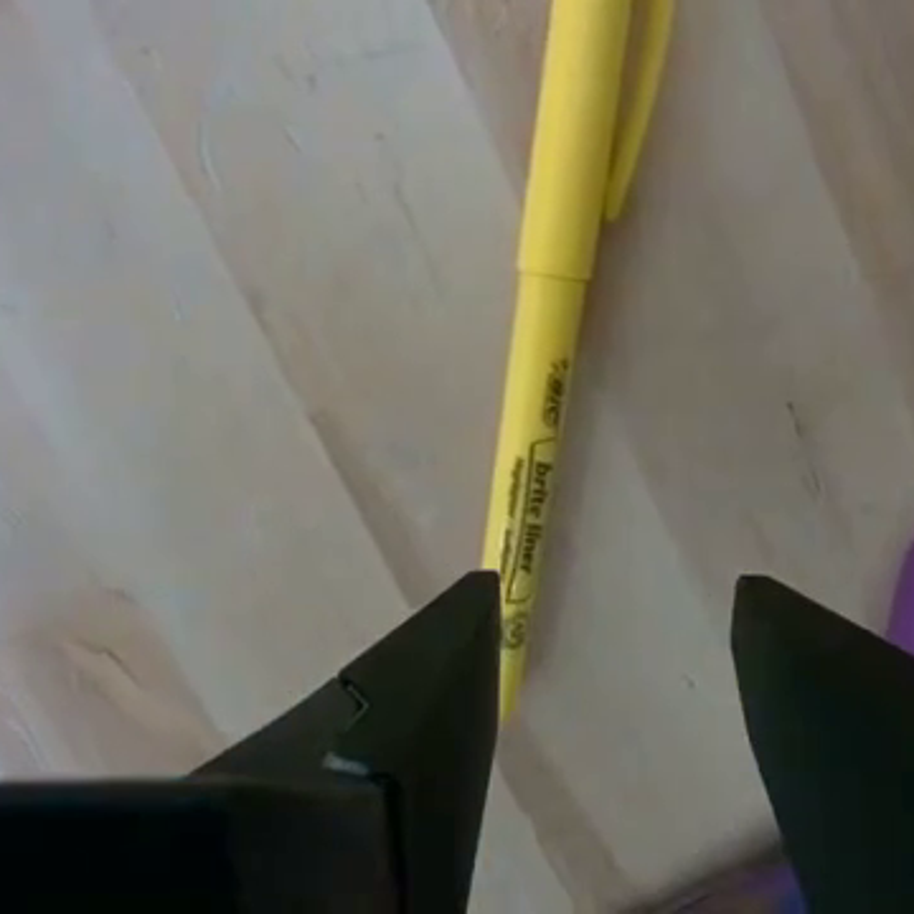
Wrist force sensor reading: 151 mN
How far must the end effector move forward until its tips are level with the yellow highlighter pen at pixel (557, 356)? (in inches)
1.2
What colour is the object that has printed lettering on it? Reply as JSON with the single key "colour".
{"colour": "yellow"}
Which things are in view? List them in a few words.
Highlighter, gripper jaws, wooden surface, something purple
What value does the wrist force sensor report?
The wrist force sensor reports 151 mN.
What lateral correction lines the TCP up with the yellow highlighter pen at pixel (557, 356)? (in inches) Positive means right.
-0.3
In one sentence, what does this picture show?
A yellow highlighter lies on a pale wooden surface near the two dark jaws of a gripper, with bits of something purple at the edge of the view.
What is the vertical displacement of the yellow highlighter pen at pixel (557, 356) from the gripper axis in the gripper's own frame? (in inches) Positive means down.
-1.1
